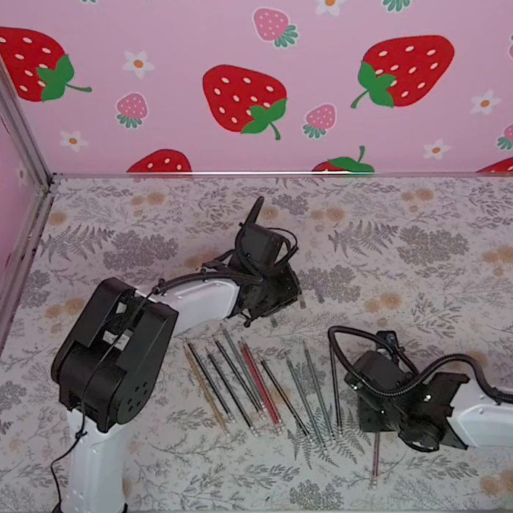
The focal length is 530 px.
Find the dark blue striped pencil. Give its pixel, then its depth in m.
(208, 353), 0.962 m
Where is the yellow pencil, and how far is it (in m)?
(193, 361), 0.947 m
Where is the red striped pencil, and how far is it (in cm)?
(273, 409), 88.8 cm
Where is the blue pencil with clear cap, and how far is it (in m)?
(254, 391), 0.912 m
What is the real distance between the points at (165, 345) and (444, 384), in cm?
34.5
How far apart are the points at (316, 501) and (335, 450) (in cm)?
8.2
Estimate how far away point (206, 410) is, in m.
0.90
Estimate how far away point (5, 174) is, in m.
1.11
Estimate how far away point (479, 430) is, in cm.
58.6
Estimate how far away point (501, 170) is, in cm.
126.9
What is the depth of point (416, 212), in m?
1.17
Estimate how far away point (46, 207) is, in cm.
120.7
